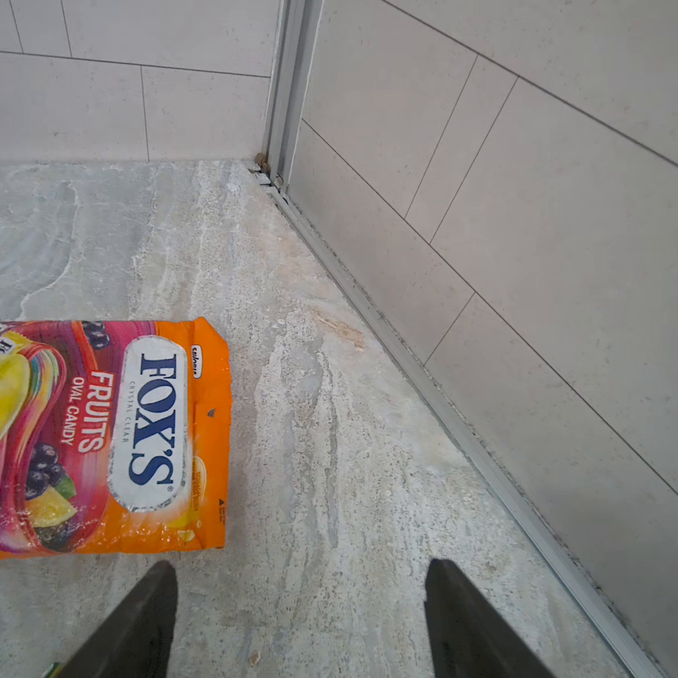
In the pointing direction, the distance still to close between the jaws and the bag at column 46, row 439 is 8 cm.
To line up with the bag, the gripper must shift left.
